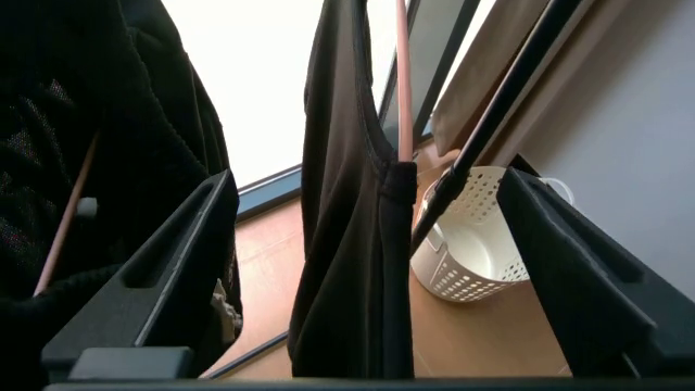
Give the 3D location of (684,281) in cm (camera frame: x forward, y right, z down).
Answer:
(115.7, 114.0, 28.4)

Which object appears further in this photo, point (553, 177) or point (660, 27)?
point (553, 177)

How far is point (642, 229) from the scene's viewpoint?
1.204 m

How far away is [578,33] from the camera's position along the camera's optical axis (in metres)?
0.959

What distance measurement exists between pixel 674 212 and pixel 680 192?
77 millimetres

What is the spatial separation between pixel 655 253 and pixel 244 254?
1432 millimetres

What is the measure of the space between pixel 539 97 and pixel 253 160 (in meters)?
0.984

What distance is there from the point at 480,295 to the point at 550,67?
0.729 m

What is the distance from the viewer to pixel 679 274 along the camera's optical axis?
45.85 inches

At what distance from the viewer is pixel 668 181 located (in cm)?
107.0

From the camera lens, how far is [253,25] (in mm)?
834

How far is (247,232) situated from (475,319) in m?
0.844

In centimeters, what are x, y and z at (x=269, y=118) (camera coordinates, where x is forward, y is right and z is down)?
(112.9, -23.6, -25.1)

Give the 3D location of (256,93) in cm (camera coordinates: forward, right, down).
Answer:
(101.9, -25.1, -29.9)

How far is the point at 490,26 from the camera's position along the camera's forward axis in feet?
3.256

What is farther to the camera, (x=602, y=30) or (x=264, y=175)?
(x=264, y=175)

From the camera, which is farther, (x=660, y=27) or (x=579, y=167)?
(x=579, y=167)

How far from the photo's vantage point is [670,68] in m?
0.920

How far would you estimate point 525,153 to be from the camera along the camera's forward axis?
1357 mm

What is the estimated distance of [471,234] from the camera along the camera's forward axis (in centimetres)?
127.5

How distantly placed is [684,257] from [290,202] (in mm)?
1354
